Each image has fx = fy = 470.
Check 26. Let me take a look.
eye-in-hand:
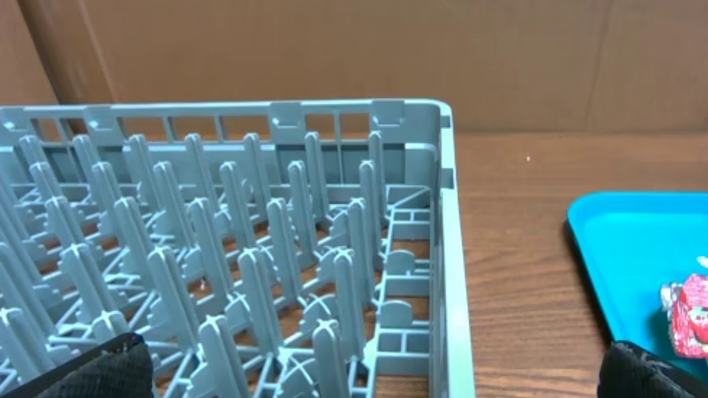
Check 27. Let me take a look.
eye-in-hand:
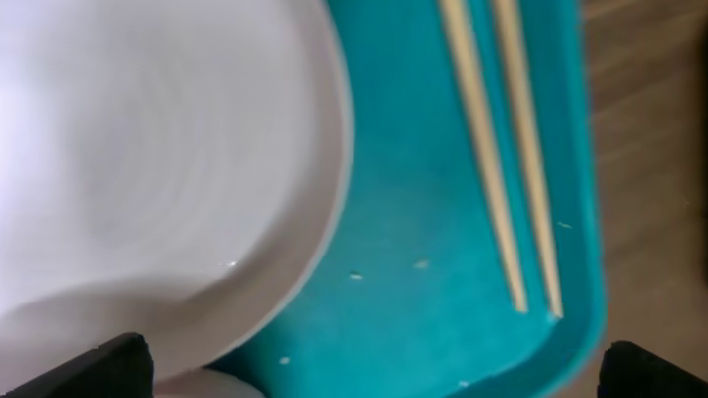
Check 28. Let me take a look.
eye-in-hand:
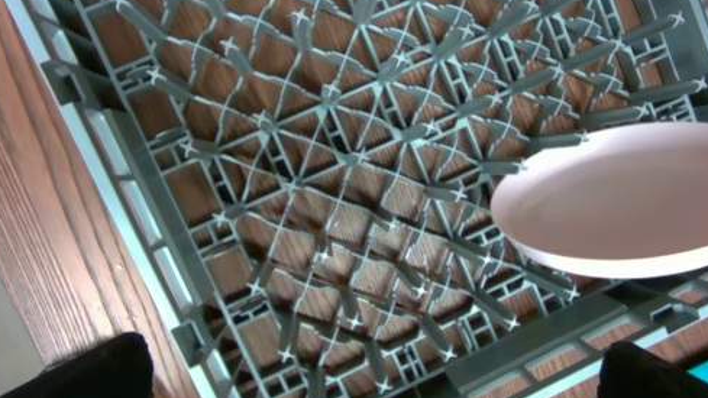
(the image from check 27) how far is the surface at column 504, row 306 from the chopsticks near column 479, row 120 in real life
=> 9.6 cm.
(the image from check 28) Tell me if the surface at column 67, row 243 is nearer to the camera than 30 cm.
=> No.
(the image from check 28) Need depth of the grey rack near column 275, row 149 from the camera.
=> 40.6 cm.
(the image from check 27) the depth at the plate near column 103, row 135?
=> 15.0 cm.
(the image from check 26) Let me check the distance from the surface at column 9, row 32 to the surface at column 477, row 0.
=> 61.3 cm.
